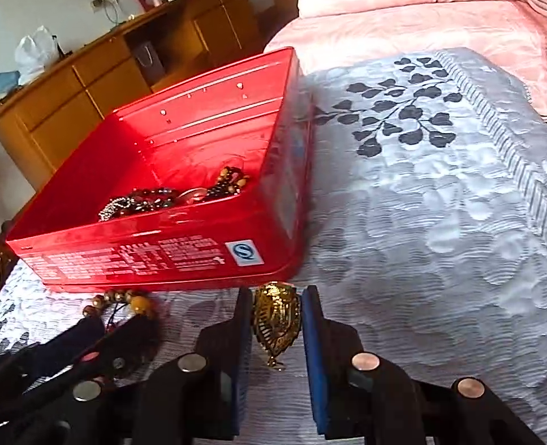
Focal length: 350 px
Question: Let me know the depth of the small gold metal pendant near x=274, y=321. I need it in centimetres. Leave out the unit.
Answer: 11.1

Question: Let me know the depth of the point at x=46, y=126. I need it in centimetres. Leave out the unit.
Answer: 132.2

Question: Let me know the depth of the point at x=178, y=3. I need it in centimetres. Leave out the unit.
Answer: 190.4

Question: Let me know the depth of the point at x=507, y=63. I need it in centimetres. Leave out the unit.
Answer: 53.4

